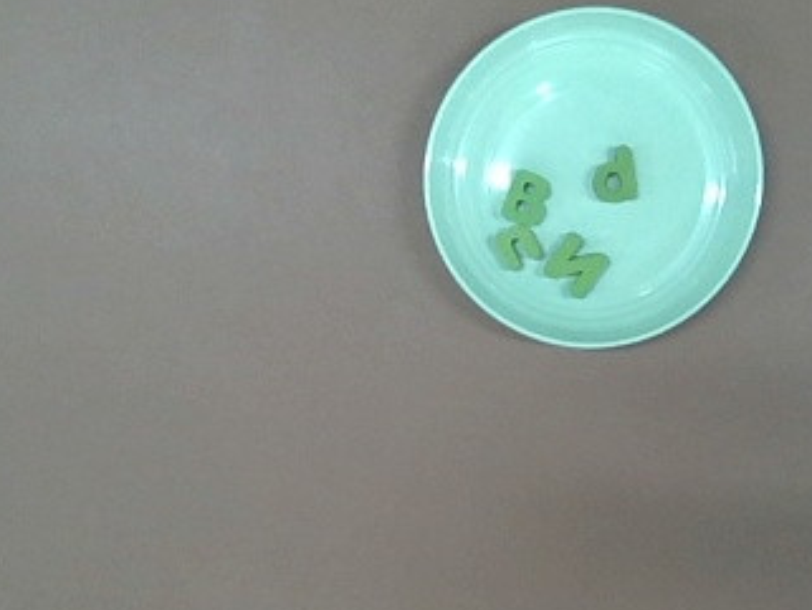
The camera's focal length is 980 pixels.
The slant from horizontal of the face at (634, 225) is 2 deg.
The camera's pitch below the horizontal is 83 deg.
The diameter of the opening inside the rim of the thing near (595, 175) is 7 inches.
